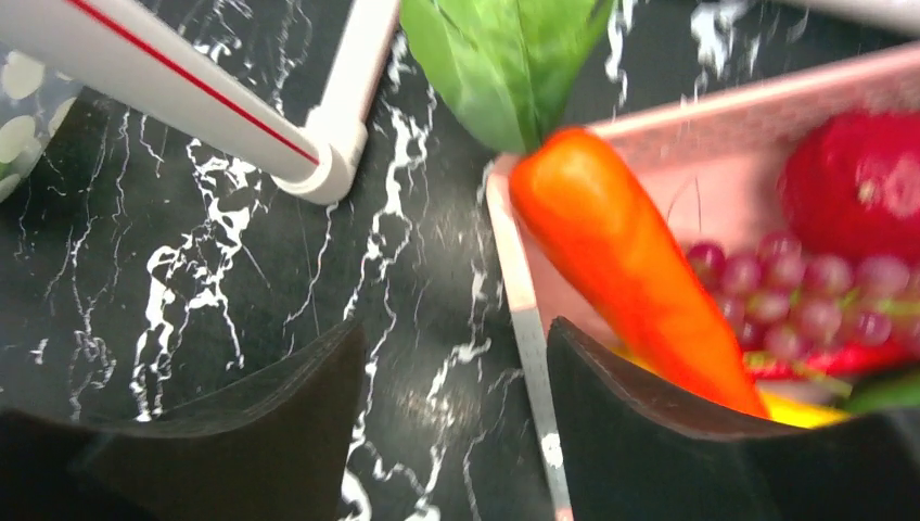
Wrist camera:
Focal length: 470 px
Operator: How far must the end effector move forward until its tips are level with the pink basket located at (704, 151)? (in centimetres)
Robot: 11.4
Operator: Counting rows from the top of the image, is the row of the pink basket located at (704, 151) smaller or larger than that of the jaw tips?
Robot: smaller
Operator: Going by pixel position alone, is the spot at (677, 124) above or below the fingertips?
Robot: above
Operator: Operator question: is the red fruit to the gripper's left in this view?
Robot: no
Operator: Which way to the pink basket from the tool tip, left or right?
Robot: right
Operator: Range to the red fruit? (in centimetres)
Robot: 19.9
